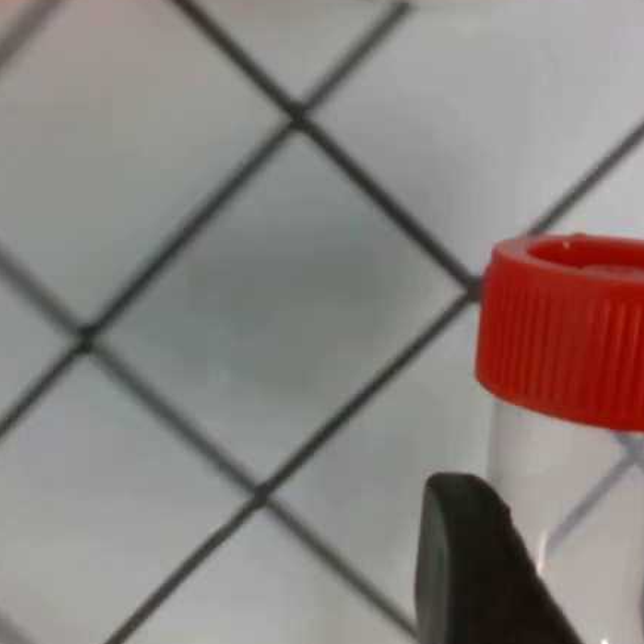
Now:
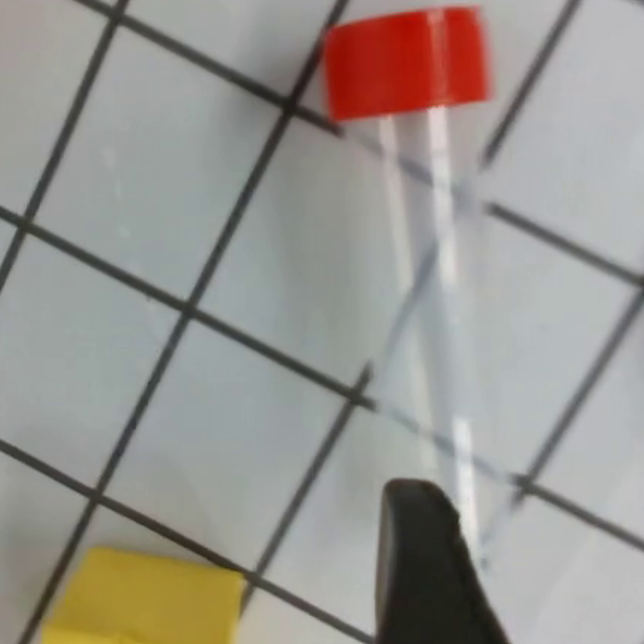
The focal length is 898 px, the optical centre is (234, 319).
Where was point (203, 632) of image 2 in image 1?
out of view
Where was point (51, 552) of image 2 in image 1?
out of view
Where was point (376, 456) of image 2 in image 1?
out of view
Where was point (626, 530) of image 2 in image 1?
out of view
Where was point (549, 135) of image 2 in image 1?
out of view
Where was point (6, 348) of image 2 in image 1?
[11, 481]
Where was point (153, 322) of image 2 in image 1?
[211, 499]
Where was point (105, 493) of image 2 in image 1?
out of view
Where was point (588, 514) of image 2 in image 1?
out of view
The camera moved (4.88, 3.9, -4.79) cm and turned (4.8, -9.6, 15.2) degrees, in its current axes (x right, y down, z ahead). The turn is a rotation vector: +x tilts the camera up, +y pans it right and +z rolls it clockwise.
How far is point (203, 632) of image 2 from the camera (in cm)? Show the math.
Same point in image 1: out of view, so can't triangulate
Estimated depth ~ 17.8 cm
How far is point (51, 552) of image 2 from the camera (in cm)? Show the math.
Same point in image 1: out of view, so can't triangulate
Estimated depth ~ 20.5 cm
